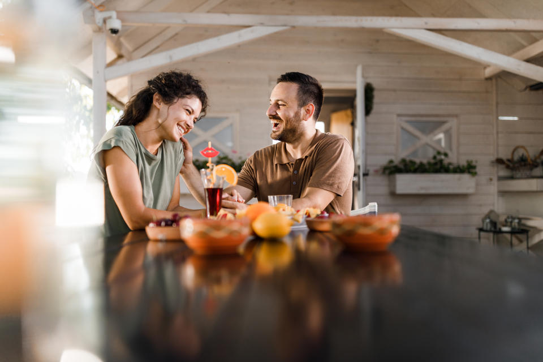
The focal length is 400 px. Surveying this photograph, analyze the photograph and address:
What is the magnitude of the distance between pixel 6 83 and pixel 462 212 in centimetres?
568

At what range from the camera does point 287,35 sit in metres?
5.50

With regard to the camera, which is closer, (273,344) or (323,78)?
(273,344)

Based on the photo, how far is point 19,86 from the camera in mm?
1115

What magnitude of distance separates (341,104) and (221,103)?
136 inches

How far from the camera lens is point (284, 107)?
2.20 meters

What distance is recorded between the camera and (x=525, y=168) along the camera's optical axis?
5461 mm

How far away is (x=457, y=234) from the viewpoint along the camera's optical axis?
5.62 meters

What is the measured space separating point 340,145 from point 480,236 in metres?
4.43

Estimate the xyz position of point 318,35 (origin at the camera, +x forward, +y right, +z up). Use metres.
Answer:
(5.54, 0.65, 2.01)

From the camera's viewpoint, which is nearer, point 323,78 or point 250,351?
point 250,351

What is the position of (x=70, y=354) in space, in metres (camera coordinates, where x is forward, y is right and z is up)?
(0.32, -0.16, -0.14)

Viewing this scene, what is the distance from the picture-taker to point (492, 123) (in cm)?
563

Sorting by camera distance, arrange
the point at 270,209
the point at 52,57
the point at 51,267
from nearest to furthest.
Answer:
the point at 51,267, the point at 270,209, the point at 52,57

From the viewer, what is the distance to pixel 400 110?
557 centimetres

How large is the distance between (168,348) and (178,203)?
181 cm

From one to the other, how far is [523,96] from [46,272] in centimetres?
652

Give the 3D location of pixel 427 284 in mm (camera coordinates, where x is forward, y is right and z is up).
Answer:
(483, 188, -125)

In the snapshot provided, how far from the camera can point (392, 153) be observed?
553 cm

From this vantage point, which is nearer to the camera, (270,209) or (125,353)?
(125,353)

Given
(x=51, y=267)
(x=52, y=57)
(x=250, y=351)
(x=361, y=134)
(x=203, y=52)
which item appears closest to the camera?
(x=250, y=351)

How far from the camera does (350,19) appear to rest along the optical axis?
3.95 m

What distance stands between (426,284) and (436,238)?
56cm
